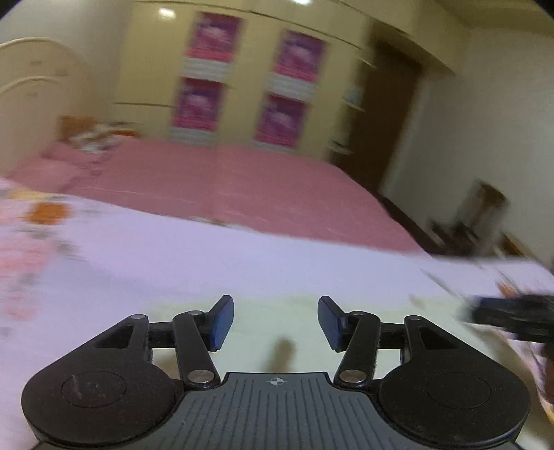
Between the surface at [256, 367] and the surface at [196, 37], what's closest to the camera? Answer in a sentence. Looking at the surface at [256, 367] and the surface at [196, 37], the camera sits closer to the surface at [256, 367].
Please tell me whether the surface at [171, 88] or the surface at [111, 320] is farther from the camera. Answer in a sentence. Looking at the surface at [171, 88] and the surface at [111, 320], the one further back is the surface at [171, 88].
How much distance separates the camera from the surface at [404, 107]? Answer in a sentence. The surface at [404, 107] is at a depth of 2.69 m.
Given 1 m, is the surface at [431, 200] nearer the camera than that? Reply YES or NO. NO
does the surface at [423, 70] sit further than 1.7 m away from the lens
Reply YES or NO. YES
